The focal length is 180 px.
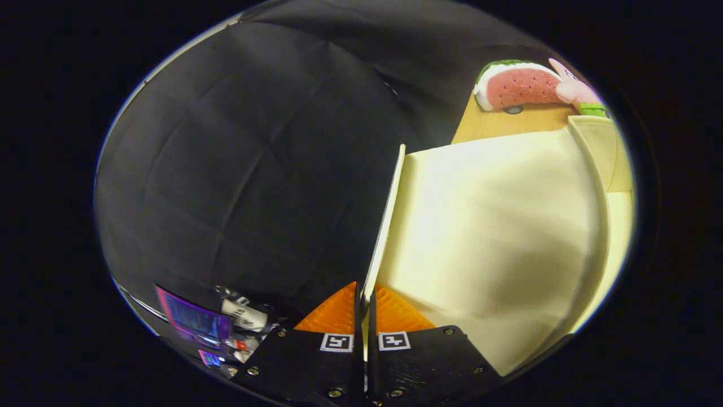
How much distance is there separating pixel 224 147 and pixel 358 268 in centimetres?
72.1

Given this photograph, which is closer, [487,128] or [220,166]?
[487,128]

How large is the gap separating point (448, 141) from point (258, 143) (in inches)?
33.14

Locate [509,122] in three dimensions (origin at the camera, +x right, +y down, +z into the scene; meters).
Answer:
(0.329, -0.233, 0.285)

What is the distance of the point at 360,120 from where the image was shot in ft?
2.00

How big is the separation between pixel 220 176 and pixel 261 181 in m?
0.14

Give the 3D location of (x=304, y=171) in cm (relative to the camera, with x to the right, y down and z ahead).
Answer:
(-20.1, -14.4, 55.6)

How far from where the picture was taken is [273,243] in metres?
0.55

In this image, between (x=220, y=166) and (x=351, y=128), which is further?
(x=351, y=128)

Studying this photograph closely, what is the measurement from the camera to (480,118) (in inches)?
14.29

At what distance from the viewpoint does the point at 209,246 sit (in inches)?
17.10

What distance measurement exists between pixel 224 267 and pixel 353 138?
27.32 inches

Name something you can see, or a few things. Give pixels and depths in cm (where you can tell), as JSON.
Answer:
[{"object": "watermelon-slice plush toy", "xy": [517, 85]}, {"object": "box", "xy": [491, 226]}, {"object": "wooden tabletop", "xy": [508, 124], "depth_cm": 28.5}, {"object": "lit screen", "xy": [195, 319]}]

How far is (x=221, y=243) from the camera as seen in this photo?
1.497 ft

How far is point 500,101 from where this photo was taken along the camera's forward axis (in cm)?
25.9

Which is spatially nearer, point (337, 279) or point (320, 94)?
point (320, 94)

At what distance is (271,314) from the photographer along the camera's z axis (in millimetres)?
506

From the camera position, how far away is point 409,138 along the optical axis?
73.4 centimetres
